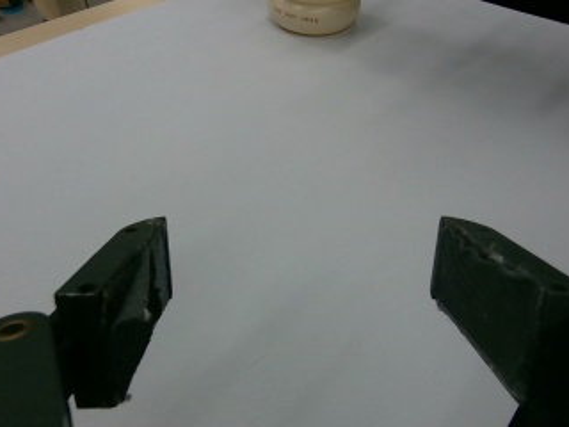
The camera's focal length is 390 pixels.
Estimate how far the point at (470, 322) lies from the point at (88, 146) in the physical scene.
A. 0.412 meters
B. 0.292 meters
B.
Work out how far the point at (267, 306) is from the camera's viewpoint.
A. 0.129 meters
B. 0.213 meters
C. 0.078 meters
B.
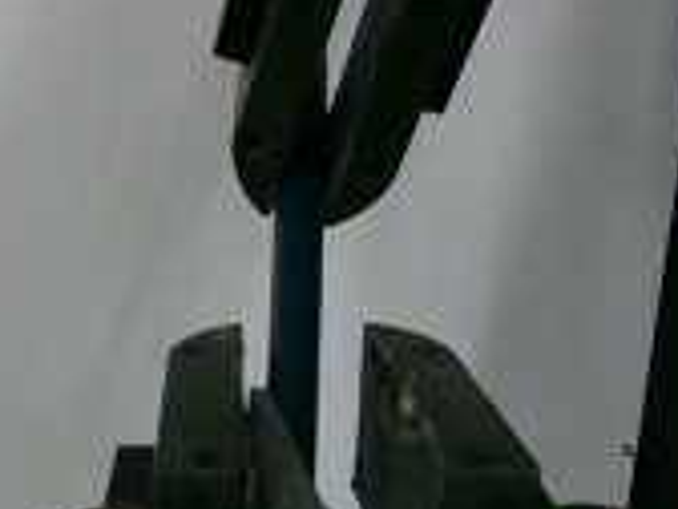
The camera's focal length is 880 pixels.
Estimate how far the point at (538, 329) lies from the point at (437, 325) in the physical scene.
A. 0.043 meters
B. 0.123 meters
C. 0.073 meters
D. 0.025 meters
D.
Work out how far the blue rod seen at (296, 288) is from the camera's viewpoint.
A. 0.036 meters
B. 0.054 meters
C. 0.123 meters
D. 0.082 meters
C.
